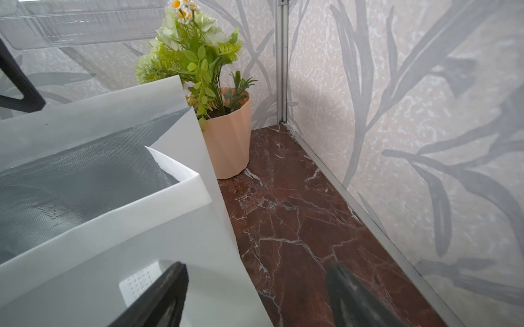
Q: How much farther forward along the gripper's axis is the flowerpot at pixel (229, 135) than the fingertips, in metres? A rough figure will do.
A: Looks like 0.34m.
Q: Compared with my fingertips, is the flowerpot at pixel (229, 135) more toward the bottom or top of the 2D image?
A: The flowerpot at pixel (229, 135) is nearer the top of the 2D image than the fingertips.
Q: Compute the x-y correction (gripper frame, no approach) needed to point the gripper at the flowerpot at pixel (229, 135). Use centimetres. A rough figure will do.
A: Move the gripper 6cm to the left and 4cm down.
